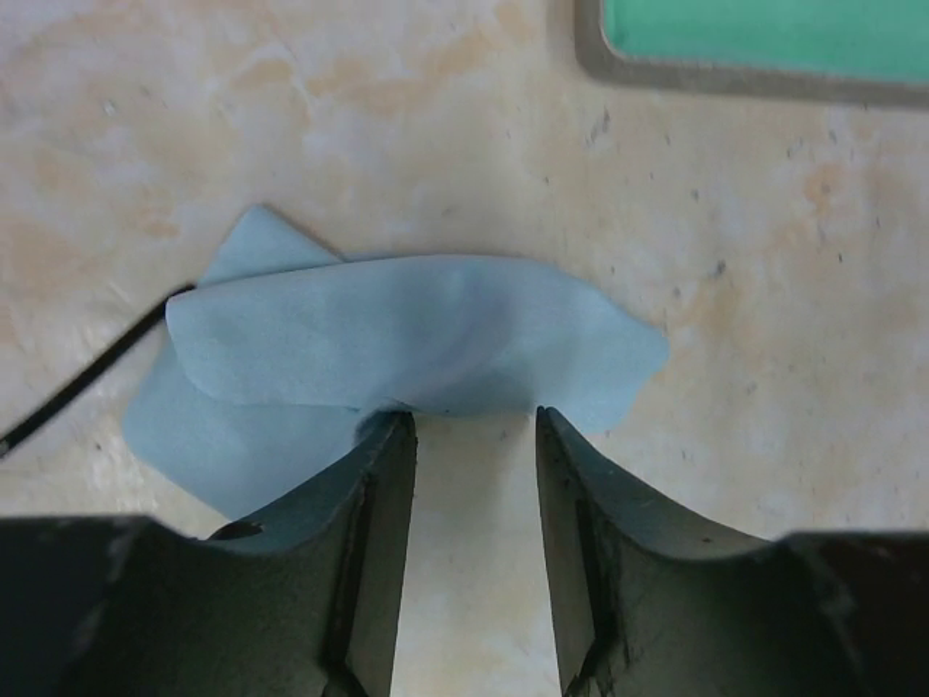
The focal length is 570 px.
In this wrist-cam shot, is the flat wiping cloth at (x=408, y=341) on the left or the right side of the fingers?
left

